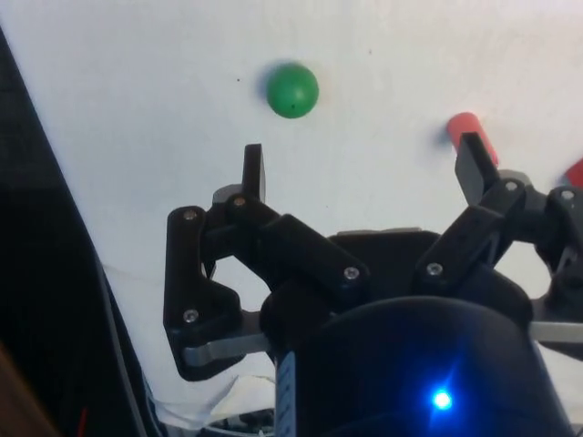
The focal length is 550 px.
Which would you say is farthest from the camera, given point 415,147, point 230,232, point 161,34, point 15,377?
point 15,377

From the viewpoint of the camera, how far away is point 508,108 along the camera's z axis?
509mm

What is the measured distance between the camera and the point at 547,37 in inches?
18.17

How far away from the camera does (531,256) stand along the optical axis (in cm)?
65.5

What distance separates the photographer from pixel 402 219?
1.981 ft

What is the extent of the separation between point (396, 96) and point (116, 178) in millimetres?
281

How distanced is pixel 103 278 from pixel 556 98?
611 mm

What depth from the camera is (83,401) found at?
1.250 m

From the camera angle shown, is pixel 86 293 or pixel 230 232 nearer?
pixel 230 232

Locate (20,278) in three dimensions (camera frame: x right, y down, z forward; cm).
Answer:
(-75.1, 13.7, 153.8)

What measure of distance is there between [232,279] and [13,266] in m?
1.135

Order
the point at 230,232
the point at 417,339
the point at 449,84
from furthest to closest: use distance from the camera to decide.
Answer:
1. the point at 449,84
2. the point at 230,232
3. the point at 417,339

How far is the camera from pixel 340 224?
1.987ft

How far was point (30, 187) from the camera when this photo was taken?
4.874 ft

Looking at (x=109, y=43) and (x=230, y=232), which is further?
(x=109, y=43)

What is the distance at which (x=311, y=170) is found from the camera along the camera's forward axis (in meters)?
0.550

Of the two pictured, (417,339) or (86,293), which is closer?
(417,339)

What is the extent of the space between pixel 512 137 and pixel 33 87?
0.436 metres

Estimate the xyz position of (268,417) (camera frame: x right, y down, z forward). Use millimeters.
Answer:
(-41, 308, 906)

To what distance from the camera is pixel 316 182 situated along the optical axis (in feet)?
1.841

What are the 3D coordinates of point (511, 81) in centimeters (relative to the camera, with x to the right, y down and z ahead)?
(19.1, -12.9, 48.9)

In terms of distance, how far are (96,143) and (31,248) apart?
1.219m

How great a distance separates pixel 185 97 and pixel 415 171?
236mm
